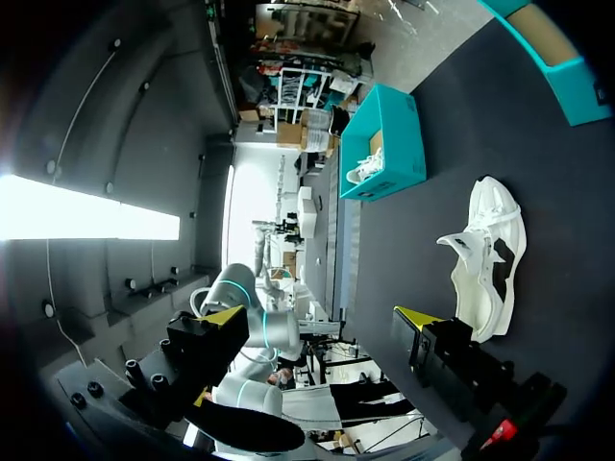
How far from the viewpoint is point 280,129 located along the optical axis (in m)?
2.513

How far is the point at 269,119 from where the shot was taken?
4.417 meters

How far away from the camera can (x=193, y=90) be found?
8.236ft

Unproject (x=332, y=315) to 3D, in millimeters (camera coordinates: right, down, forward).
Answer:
(79, 559, 1353)

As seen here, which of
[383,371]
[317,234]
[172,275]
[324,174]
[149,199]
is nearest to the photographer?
[383,371]

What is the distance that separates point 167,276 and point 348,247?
12.280 feet

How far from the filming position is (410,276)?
0.545 m

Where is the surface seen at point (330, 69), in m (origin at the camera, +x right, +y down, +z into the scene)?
(0.145, -2.635, 2.379)

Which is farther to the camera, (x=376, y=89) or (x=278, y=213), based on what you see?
(x=278, y=213)

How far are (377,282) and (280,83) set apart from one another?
11.383 ft

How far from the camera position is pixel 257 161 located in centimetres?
457.3

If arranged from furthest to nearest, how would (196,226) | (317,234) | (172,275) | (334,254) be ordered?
(196,226) > (172,275) > (317,234) > (334,254)

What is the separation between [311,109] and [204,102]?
8.004ft

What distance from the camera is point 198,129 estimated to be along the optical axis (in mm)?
3675

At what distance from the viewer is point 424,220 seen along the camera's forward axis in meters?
0.497

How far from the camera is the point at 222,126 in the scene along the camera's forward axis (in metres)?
4.068

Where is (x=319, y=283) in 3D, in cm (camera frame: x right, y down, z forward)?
(-1.2, 42.9, 180.3)

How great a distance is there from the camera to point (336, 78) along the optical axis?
2505 mm

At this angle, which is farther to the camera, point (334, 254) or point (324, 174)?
point (324, 174)

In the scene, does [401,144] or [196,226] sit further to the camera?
[196,226]

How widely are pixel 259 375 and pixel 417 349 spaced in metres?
0.636

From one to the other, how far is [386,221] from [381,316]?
0.355m

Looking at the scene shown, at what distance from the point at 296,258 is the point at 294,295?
0.842 metres
